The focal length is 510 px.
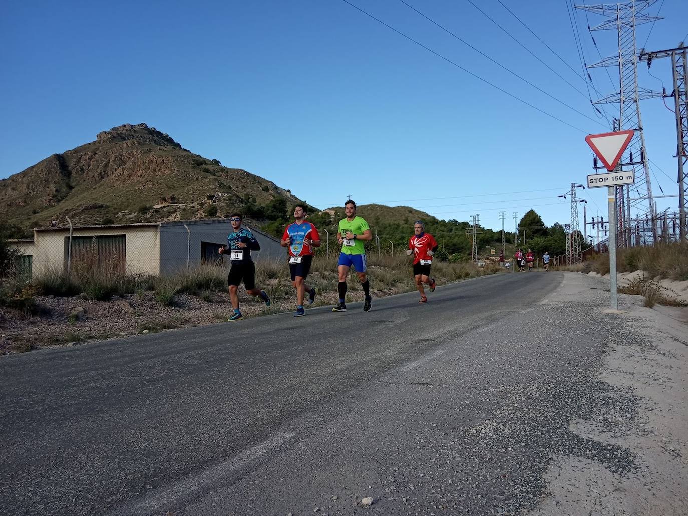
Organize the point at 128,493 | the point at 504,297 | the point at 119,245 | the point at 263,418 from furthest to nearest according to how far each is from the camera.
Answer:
the point at 119,245 > the point at 504,297 > the point at 263,418 > the point at 128,493

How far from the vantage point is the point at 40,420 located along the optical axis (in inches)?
133

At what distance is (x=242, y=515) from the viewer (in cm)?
214

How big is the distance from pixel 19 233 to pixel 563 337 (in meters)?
30.4

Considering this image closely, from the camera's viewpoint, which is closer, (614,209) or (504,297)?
(614,209)

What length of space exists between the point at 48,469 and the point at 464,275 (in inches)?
1191

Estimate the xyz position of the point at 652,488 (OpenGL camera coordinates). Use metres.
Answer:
(1.43, -1.07, -2.38)

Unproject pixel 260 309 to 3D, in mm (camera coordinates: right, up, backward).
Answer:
(-1777, -1093, -10891)

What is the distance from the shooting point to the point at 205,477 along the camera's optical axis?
8.16ft

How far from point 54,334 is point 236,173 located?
66382 mm

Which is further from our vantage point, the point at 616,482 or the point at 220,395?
the point at 220,395

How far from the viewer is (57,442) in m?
2.99

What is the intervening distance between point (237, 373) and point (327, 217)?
238 feet

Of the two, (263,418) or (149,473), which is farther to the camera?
(263,418)

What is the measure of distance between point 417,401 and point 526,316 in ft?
17.0

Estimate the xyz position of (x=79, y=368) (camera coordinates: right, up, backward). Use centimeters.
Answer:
(-256, -107, -498)

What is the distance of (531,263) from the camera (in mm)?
48156

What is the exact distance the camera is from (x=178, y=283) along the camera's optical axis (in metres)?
12.1

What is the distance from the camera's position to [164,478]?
249 centimetres

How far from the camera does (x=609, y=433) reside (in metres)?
3.06

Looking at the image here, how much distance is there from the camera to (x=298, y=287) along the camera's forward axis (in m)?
9.42

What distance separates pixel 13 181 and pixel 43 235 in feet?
184

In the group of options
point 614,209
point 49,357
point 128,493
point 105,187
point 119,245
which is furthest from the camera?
point 105,187
